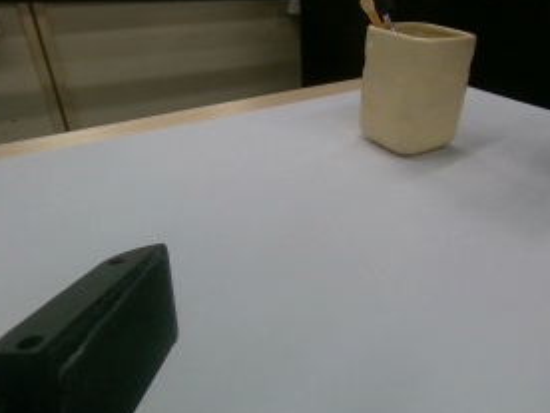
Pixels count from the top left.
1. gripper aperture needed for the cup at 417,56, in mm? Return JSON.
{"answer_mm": 98}
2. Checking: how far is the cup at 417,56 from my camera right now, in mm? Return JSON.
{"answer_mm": 371}
